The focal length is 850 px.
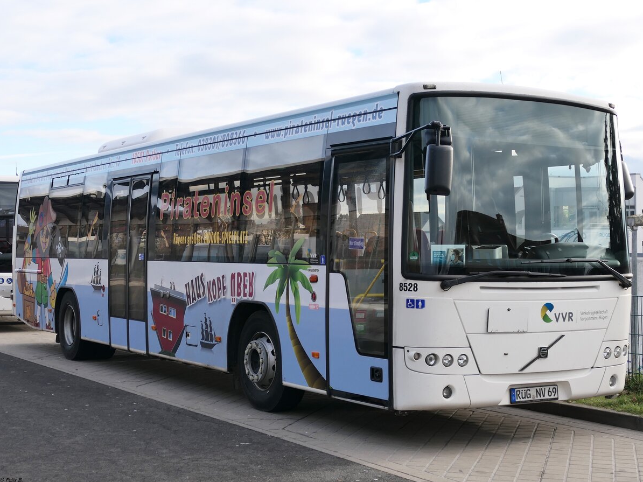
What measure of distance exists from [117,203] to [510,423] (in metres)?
6.69

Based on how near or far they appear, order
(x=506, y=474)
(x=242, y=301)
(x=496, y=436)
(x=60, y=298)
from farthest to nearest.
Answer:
(x=60, y=298), (x=242, y=301), (x=496, y=436), (x=506, y=474)

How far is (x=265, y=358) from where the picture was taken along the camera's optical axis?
9.29 metres

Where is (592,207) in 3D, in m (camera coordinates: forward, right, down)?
(8.05, 2.56, -0.32)

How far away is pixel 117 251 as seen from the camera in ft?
40.8

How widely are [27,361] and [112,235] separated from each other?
3119 mm

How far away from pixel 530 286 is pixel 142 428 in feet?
13.3

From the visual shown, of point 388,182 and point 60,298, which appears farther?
point 60,298

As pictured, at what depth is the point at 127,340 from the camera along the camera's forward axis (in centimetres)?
1218

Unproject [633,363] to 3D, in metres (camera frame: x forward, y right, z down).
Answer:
(9.60, 3.51, 1.38)

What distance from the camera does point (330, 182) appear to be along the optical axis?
8.40 metres

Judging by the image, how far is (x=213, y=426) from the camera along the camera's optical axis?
8647mm

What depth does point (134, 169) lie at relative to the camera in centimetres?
1230

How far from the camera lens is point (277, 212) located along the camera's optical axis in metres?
9.17

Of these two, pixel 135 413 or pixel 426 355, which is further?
pixel 135 413

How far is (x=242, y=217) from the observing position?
9.73 metres

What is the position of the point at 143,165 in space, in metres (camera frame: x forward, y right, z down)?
(12.06, -2.52, -1.08)

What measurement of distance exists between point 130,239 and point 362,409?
4.47 meters

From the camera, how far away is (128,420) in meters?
8.93

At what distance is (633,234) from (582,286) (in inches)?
64.6

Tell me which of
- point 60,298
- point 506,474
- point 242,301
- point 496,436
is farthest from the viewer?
point 60,298

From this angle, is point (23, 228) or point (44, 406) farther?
point (23, 228)

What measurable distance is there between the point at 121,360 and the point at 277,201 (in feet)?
20.7
